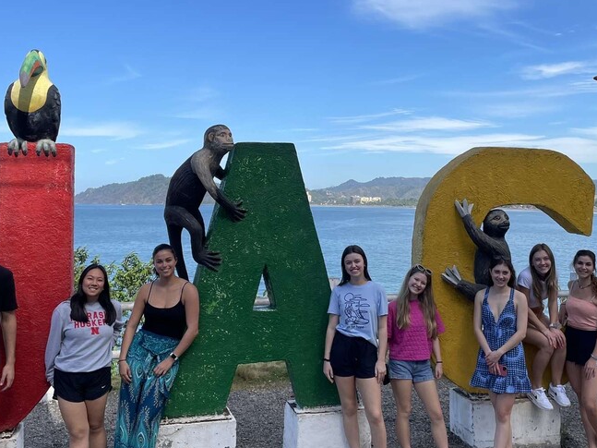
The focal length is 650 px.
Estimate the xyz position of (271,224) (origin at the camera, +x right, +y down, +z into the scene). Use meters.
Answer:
(-0.21, 0.00, 5.21)

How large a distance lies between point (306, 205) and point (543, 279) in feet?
6.67

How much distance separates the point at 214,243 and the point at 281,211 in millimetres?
582

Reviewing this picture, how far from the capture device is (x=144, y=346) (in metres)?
4.86

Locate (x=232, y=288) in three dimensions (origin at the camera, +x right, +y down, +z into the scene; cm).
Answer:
(-51, 49, 513)

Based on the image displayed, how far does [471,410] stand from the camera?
215 inches

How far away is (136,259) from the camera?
35.7 ft

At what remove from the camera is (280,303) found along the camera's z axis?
5239 millimetres

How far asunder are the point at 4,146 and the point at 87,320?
1389 mm

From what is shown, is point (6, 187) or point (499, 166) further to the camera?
point (499, 166)

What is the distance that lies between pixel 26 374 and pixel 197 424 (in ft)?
4.08

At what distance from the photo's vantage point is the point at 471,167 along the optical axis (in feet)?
18.0

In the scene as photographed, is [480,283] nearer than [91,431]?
No

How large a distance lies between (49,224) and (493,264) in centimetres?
342

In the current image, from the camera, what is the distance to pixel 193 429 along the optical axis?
194 inches

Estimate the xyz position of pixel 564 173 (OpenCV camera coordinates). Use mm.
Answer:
(2405, -457, 5730)

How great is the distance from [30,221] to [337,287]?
225 cm

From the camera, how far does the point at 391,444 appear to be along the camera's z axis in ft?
18.4

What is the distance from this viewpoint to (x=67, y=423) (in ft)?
14.7

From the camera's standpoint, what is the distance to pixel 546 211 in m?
5.89
